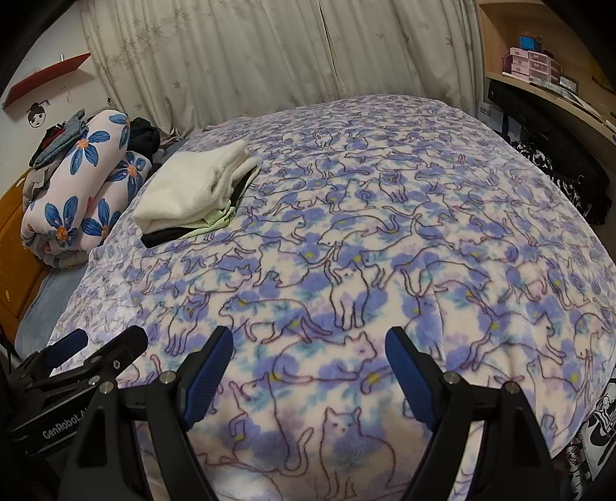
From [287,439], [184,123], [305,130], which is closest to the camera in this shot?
[287,439]

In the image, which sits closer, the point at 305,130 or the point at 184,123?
the point at 305,130

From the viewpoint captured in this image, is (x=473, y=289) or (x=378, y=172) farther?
(x=378, y=172)

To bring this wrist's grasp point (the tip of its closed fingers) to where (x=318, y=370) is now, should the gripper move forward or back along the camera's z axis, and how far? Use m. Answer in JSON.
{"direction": "forward", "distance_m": 0.108}

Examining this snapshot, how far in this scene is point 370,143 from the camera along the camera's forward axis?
59.7cm

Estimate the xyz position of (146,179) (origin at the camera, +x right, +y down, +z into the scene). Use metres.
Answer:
(-0.776, -0.413, 0.878)

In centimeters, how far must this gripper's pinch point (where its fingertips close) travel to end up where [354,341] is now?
14.2

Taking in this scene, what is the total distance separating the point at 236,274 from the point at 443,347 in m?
0.314

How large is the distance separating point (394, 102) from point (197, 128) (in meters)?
1.198

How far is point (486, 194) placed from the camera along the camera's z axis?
380 millimetres

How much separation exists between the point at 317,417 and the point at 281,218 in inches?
13.80

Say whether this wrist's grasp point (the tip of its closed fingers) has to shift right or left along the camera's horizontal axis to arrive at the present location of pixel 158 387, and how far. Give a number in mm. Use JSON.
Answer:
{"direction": "left", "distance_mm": 61}

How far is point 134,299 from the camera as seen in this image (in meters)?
0.375

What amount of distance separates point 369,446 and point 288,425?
82 millimetres

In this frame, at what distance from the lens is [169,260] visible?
43.9 cm

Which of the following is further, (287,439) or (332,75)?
(332,75)

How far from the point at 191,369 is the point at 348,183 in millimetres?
475

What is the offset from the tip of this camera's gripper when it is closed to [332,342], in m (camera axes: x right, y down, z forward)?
(0.026, 0.050, 0.129)

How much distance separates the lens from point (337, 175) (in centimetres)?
51.0

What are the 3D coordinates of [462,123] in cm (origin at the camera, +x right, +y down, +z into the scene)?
(58.2, -53.9, 63.5)

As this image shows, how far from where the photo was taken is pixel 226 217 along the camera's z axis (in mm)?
470

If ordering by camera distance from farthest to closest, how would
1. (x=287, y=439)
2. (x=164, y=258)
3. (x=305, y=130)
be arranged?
(x=305, y=130) > (x=164, y=258) > (x=287, y=439)

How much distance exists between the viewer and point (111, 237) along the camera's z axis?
60.5 centimetres

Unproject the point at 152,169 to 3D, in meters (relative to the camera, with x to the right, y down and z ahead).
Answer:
(-0.784, -0.479, 0.920)

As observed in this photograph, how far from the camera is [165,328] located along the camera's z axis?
1.036 feet

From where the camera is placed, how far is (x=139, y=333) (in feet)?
0.394
